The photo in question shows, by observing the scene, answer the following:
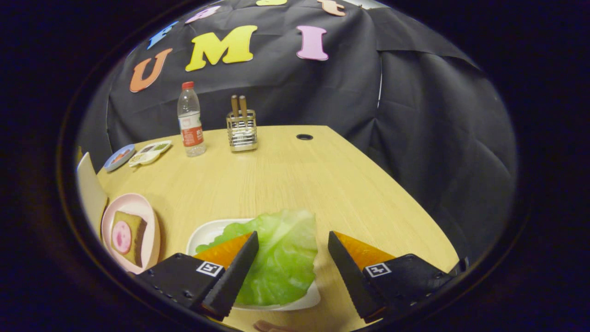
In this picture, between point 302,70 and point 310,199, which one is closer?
point 310,199

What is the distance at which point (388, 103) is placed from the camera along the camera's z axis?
61.9 cm

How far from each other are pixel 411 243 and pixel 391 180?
18.3cm

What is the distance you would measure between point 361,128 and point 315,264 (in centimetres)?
83.7

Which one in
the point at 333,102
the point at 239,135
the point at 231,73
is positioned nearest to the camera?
the point at 239,135

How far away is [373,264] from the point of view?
0.073 metres

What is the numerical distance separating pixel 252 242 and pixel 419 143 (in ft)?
2.446

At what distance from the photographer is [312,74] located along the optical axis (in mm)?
594

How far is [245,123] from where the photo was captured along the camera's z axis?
0.344m

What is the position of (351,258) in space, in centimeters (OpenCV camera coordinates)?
(3.9, 7.8, 8.7)

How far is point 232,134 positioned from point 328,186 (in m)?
0.286

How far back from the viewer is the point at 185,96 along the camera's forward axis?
24.4cm

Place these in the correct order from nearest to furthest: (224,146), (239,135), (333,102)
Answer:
(239,135), (224,146), (333,102)

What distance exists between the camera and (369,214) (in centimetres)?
21.5

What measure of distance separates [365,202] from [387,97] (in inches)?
28.64

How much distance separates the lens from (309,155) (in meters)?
0.379

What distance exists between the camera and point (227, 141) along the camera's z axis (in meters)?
0.440

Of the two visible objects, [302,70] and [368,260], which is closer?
[368,260]

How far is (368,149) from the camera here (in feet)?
2.765

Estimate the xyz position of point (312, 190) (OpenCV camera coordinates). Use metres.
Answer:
(0.024, 0.045, 0.264)

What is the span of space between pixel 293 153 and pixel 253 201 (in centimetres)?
19.8

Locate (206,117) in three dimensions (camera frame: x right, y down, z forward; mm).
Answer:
(-463, -292, 589)

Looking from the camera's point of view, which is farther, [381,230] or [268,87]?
[268,87]
